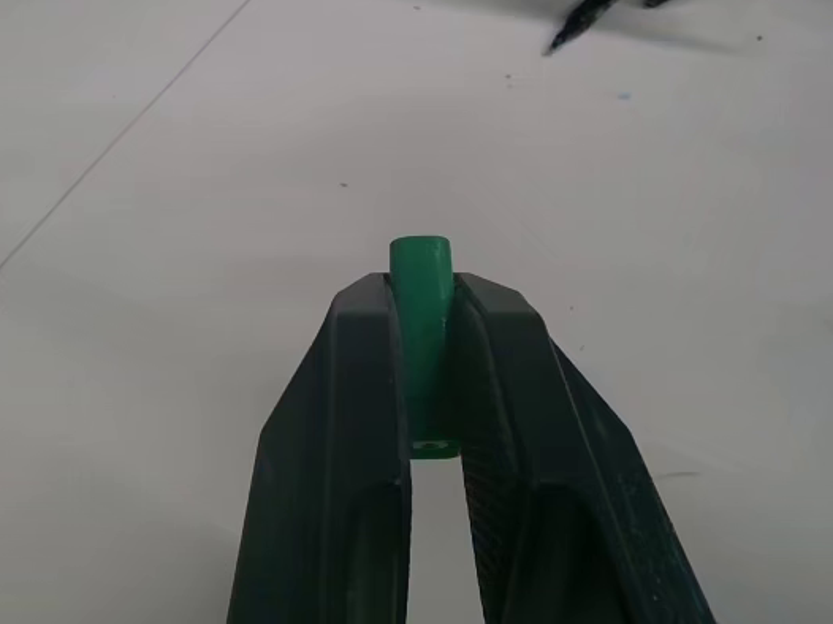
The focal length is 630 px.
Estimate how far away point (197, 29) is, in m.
0.327
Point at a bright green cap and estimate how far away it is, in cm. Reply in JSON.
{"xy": [420, 279], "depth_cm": 9.2}
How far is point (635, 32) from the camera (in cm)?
27.0
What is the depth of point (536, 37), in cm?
27.9
